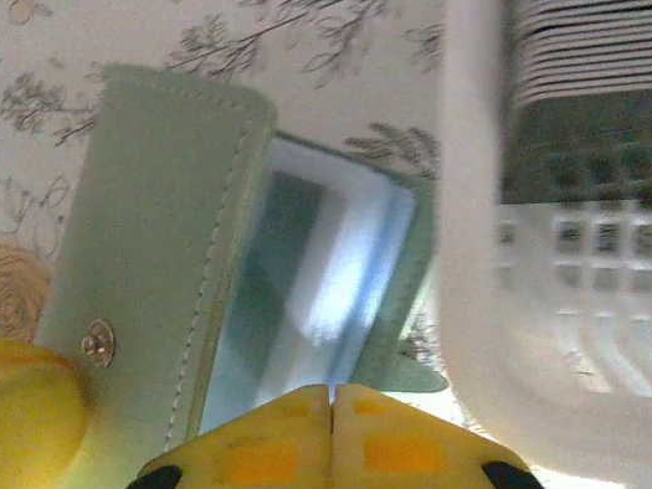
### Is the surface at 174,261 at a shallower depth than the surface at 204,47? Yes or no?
yes

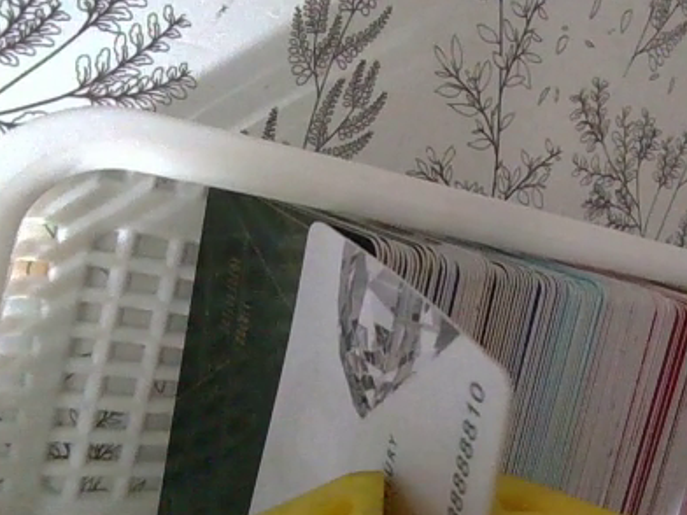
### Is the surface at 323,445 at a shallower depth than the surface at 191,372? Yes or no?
yes

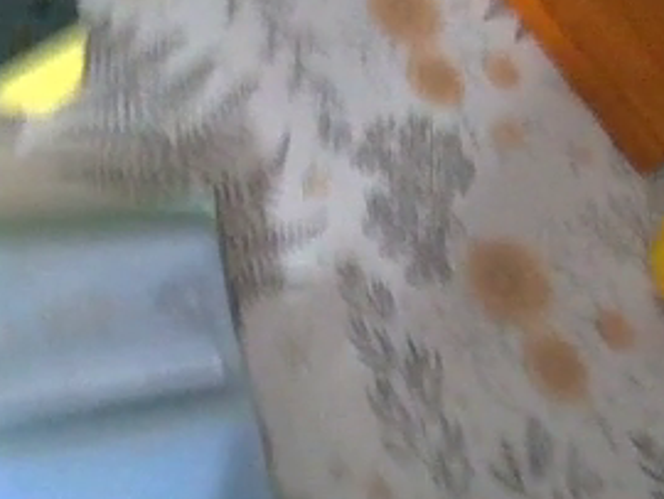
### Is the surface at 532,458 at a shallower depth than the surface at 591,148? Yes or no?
yes

